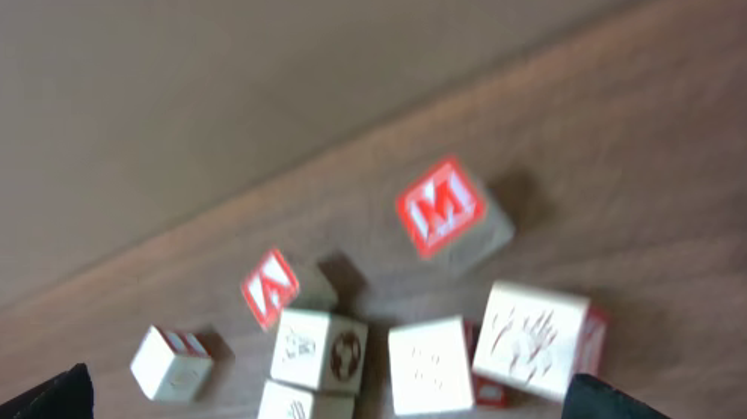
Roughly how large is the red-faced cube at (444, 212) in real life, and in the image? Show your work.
True size ≈ 4.0 cm
Edge pixels: (419, 180), (480, 258)
Size in pixels = √((480 − 419)² + (258 − 180)²) = 99 px
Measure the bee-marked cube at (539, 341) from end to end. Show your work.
True size ≈ 3.8 cm
Edge pixels: (481, 328), (599, 355)
Size in pixels = √((599 − 481)² + (355 − 328)²) = 121 px
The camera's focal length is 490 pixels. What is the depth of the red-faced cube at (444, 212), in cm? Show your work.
Depth = focal length × true size / size in pixels = 490 × 4.0 / 99 = 19.8 cm
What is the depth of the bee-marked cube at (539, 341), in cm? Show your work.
Depth = focal length × true size / size in pixels = 490 × 3.8 / 121 = 15.4 cm
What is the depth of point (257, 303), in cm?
23.8
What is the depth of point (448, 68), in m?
0.231
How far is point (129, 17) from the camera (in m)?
0.197
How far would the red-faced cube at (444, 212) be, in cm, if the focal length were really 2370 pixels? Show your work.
Depth = focal length × true size / size in pixels = 2370 × 4.0 / 99 = 95.8 cm
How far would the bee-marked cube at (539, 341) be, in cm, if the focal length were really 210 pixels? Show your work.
Depth = focal length × true size / size in pixels = 210 × 3.8 / 121 = 6.6 cm
